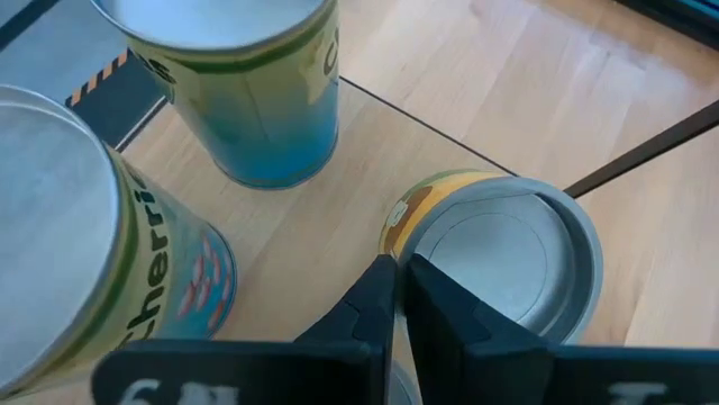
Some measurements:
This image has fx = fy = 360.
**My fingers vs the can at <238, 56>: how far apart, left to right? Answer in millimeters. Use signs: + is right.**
-42

